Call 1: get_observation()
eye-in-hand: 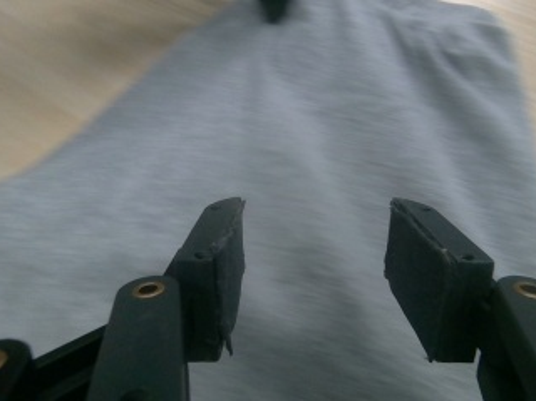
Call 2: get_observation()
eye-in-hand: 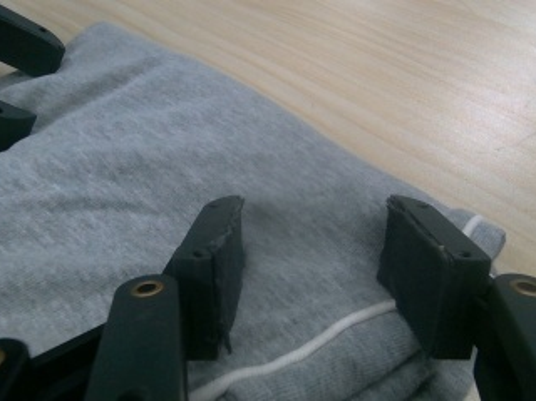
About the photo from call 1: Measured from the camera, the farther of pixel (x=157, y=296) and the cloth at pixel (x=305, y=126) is the cloth at pixel (x=305, y=126).
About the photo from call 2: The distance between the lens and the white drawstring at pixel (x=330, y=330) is 8.8 centimetres.
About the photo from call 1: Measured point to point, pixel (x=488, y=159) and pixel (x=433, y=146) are 2.9 centimetres apart.
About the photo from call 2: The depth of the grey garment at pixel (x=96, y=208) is 11.4 centimetres.
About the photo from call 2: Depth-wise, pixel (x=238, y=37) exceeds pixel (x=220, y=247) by 12.7 centimetres.
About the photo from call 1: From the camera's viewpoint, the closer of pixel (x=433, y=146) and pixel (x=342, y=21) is pixel (x=433, y=146).
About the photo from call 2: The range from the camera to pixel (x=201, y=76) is 16.4 centimetres.
